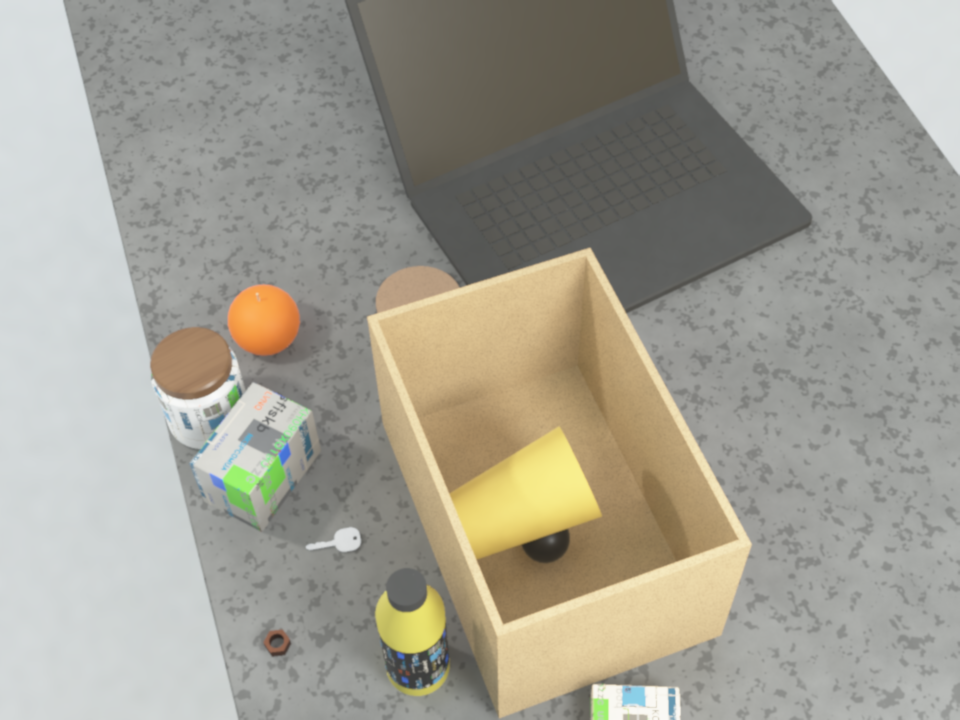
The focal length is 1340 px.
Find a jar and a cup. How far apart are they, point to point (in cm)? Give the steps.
Jar: at (195, 382), depth ≈ 116.0 cm
Cup: at (525, 497), depth ≈ 107.9 cm
Gap in the image plane ≈ 29.7 cm
Depth gap = 116.0 − 107.9 = 8.1 cm
Distance = √(gap in the image plane² + depth gap²) = √(29.7² + 8.1²) = 30.8 cm
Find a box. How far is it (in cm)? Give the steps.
Pixel: (256, 456)
Edge pixels: (217, 508), (294, 402)
Size in the image = √((294 − 217)² + (508 − 402)²) = 131 px
True size ≈ 11.7 cm
Distance from the camera = focal length × true size / size in the image = 1340 × 11.7 / 131 = 119.7 cm
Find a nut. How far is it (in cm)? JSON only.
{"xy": [274, 636], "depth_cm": 112.6}
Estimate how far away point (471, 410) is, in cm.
125.1
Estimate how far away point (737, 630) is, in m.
1.128
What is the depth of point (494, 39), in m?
1.368
